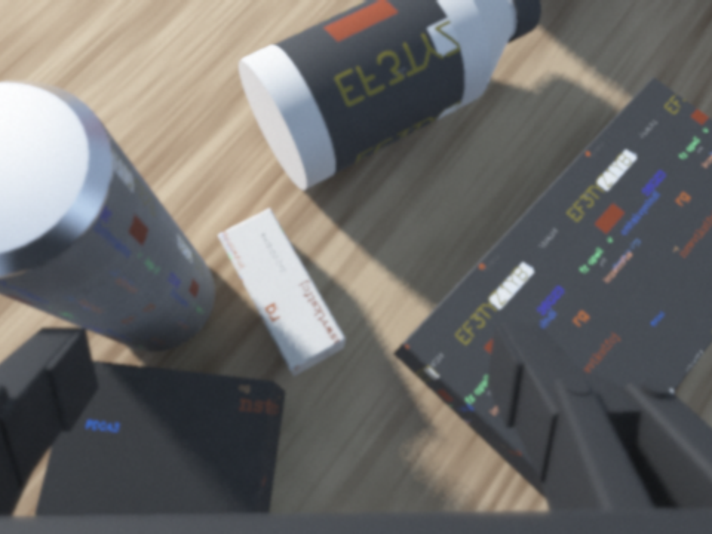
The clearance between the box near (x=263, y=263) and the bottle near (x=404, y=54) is 19 mm.
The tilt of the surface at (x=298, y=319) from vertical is 90°.
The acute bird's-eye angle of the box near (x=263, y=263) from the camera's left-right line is 60°.
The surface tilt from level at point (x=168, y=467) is 0°.
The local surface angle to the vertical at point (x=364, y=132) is 22°.
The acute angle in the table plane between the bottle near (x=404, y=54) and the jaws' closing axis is 30°.
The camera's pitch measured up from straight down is 17°.
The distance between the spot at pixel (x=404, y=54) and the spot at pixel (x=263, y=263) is 107 mm.
